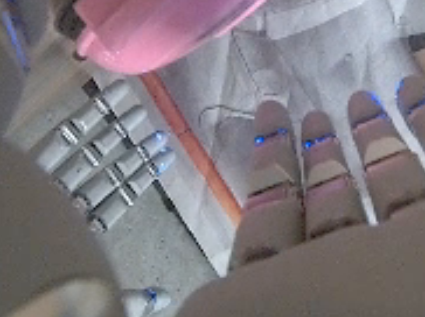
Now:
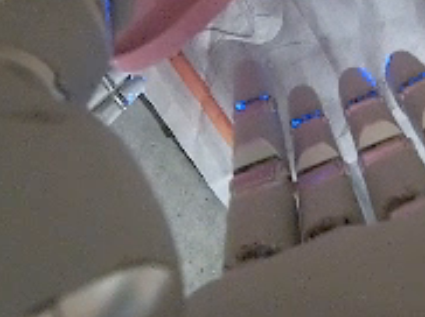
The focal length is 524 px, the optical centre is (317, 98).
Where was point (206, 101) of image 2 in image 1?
[211, 175]
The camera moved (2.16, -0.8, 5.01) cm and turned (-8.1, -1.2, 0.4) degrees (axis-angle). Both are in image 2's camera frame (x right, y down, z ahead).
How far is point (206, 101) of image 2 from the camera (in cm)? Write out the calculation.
In image 1: (211, 175)
Lens distortion: small, but non-square pixels can throw off triangulation
Depth: about 90.0 cm
